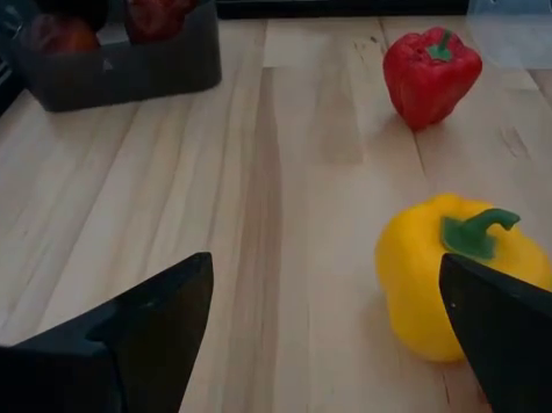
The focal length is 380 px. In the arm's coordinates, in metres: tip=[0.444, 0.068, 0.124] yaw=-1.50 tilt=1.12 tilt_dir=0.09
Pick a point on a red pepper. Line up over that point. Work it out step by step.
Red pepper: at (431, 65)
Going straight down, the gripper lands at: (327, 402)
Error right in the picture ~ 0.087 m
Error up in the picture ~ 0.207 m
Picture right, in the arm's axes = (cos(yaw), sin(yaw)) = (cos(-1.50), sin(-1.50)) = (0.071, -0.997)
Picture up, in the arm's axes = (-sin(yaw), cos(yaw)) = (0.997, 0.071)
Move = error right * picture right + error up * picture up = 0.087 * (0.071, -0.997) + 0.207 * (0.997, 0.071) = (0.213, -0.072) m
New position = tip + move = (0.444, 0.068) + (0.213, -0.072) = (0.657, -0.004) m
Length of the move = sqrt(0.213**2 + (-0.072)**2) = 0.225 m
Lined up before moving (within 0.02 m)? 0.225 >= 0.02, so no
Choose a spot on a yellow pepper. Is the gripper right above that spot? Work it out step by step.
Yellow pepper: at (454, 225)
Going straight down, the gripper lands at: (327, 402)
Error right in the picture ~ 0.060 m
Error up in the picture ~ 0.050 m
Picture right, in the arm's axes = (cos(yaw), sin(yaw)) = (cos(-1.50), sin(-1.50)) = (0.071, -0.997)
Picture up, in the arm's axes = (-sin(yaw), cos(yaw)) = (0.997, 0.071)
Move = error right * picture right + error up * picture up = 0.060 * (0.071, -0.997) + 0.050 * (0.997, 0.071) = (0.054, -0.056) m
New position = tip + move = (0.444, 0.068) + (0.054, -0.056) = (0.498, 0.012) m
Length of the move = sqrt(0.054**2 + (-0.056)**2) = 0.078 m
Lined up (within 0.02 m)? 0.078 >= 0.02, so no
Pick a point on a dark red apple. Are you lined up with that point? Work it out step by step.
Dark red apple: at (150, 16)
Going straight down, the gripper lands at: (327, 402)
Error right in the picture ~ -0.140 m
Error up in the picture ~ 0.281 m
Picture right, in the arm's axes = (cos(yaw), sin(yaw)) = (cos(-1.50), sin(-1.50)) = (0.071, -0.997)
Picture up, in the arm's axes = (-sin(yaw), cos(yaw)) = (0.997, 0.071)
Move = error right * picture right + error up * picture up = -0.140 * (0.071, -0.997) + 0.281 * (0.997, 0.071) = (0.270, 0.160) m
New position = tip + move = (0.444, 0.068) + (0.270, 0.160) = (0.714, 0.228) m
Length of the move = sqrt(0.270**2 + 0.160**2) = 0.314 m
Lined up (within 0.02 m)? 0.314 >= 0.02, so no
